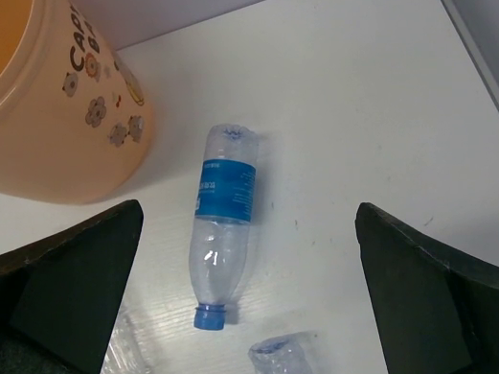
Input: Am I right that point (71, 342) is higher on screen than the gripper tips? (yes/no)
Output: No.
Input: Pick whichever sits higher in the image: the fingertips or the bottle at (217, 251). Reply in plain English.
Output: In the image, the fingertips appear higher than the bottle at (217, 251).
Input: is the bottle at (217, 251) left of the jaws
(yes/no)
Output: yes
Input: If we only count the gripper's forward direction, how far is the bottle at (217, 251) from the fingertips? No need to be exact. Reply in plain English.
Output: The gripper's remaining advance to be level with the bottle at (217, 251) is 0.10 m.
